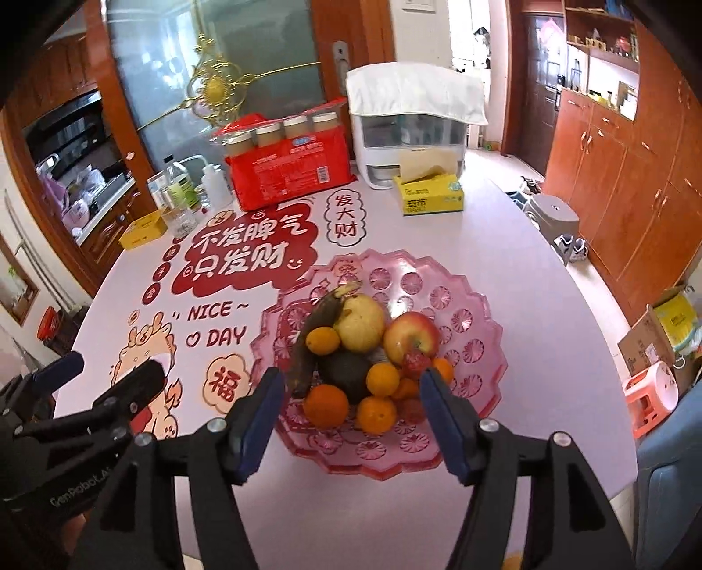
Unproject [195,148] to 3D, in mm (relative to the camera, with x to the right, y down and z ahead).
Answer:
(-481, -474, 624)

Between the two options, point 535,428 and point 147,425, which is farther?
point 147,425

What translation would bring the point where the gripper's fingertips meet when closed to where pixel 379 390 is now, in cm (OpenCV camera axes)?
(2.5, 4.8, 11.6)

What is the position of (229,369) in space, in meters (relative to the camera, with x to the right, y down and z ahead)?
(-0.175, 0.097, 0.347)

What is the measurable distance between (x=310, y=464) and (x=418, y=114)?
2.085 feet

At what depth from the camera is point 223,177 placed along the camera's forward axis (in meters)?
0.615

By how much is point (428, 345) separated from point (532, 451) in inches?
8.61

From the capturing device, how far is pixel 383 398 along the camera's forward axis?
0.249 m

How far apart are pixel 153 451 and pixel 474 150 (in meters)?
3.421

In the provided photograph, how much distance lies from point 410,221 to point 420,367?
0.348 metres

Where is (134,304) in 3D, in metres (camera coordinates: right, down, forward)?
(-0.493, 0.007, 0.461)

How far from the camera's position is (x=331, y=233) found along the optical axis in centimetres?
50.9

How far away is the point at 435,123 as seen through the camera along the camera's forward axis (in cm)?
46.7

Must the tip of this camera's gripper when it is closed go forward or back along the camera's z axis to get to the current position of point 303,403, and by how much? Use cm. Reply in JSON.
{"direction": "forward", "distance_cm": 11.9}

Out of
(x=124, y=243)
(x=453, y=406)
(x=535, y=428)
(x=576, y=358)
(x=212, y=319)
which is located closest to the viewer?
(x=453, y=406)

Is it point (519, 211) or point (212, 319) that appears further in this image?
point (519, 211)

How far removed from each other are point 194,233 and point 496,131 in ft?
11.118

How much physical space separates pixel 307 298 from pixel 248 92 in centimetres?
63.6

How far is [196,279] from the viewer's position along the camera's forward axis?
47.9 cm

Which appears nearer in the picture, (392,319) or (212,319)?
(392,319)

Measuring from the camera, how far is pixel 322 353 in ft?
0.917

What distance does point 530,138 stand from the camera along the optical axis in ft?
6.754

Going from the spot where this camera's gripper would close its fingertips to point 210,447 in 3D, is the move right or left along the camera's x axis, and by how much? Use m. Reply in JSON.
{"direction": "left", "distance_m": 0.043}

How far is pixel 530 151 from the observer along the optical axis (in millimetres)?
2151

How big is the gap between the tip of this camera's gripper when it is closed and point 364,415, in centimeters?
13.5

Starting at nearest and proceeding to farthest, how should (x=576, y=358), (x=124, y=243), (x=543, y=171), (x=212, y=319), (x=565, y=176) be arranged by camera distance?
(x=576, y=358), (x=212, y=319), (x=124, y=243), (x=565, y=176), (x=543, y=171)

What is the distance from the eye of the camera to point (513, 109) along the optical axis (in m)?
2.013
